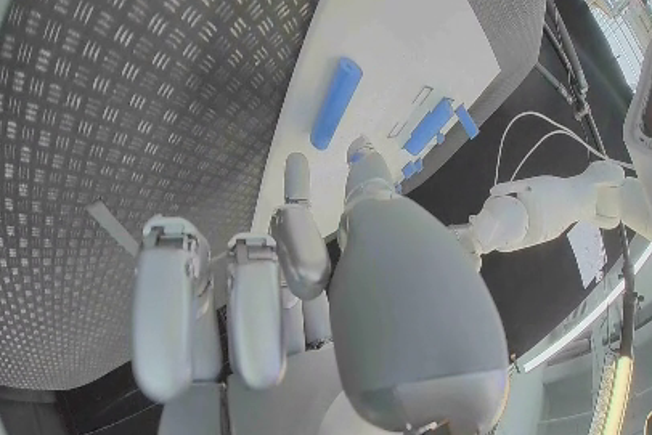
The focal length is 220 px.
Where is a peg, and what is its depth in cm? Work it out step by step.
Pixel: (334, 101)
Opposite edges: (318, 149), (352, 60)
Size in pixels = √((352 − 318)² + (149 − 60)²) = 95 px
Physical size ≈ 5.0 cm
Depth = focal length × physical size / size in pixels = 220 × 5.0 / 95 = 11.6 cm
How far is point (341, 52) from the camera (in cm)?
10.5
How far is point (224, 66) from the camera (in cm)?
7.7
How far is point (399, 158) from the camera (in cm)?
30.4
